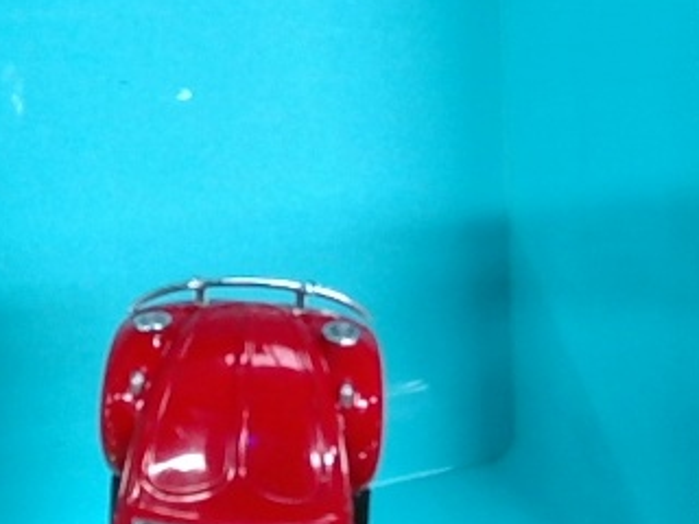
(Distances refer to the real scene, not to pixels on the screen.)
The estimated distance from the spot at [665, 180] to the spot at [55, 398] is 199 millimeters.
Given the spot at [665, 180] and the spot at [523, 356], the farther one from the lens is the spot at [523, 356].
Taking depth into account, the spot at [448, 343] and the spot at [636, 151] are 107 millimeters apart.
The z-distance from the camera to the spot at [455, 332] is 313 millimeters.
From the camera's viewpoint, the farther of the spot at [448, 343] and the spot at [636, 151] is the spot at [448, 343].
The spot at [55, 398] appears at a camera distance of 276 millimeters.
